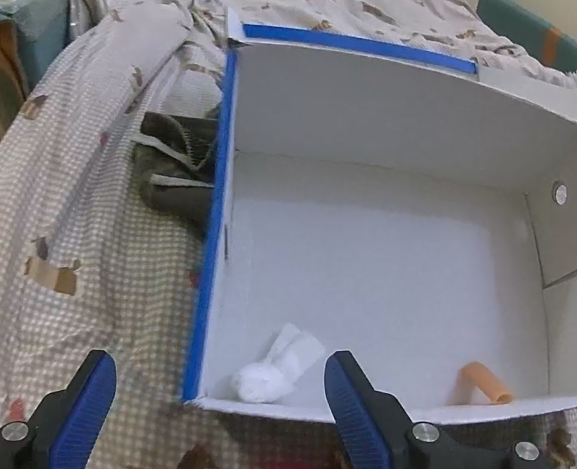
Query: Report the depth value at pixel (255, 280). Use metres. Leave out the unit.
Result: 0.298
Query: Pixel (124, 460): more than 0.1 meters from the lens or not? Return a boolean.
Result: True
Query: Estimate the distance between the camera and pixel (191, 296). Use metres. Leave out the unit.
Result: 0.297
Query: What's the spatial distance between pixel (124, 460) and pixel (255, 280)? Use metres. Leave out the unit.
Result: 0.168
